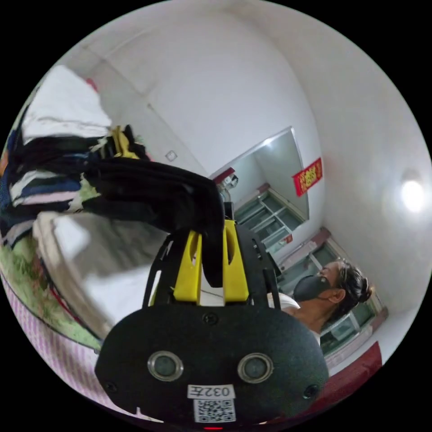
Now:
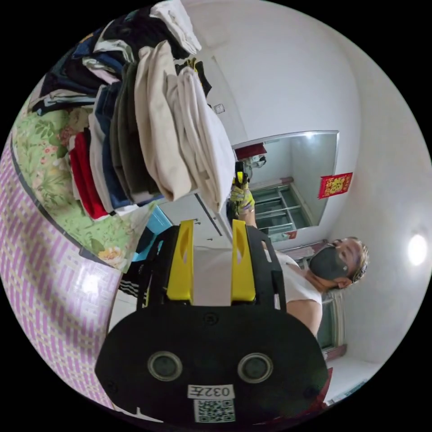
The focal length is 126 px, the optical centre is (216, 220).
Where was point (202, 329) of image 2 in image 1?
on the gripper
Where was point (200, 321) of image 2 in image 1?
on the gripper
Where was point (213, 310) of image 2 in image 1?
on the gripper
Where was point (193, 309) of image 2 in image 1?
on the gripper
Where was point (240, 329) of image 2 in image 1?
on the gripper
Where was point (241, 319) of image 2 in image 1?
on the gripper
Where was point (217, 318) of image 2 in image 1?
on the gripper
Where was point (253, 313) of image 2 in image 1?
on the gripper
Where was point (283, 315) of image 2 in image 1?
on the gripper
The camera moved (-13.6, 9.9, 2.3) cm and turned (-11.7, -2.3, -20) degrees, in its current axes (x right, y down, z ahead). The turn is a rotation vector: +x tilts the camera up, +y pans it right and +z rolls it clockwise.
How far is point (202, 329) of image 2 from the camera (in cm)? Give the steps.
In image 1: it moves with the camera, so can't triangulate
Depth by eye ~ 4.2 cm
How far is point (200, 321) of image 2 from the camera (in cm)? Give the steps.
In image 1: it moves with the camera, so can't triangulate
Depth by eye ~ 4.5 cm
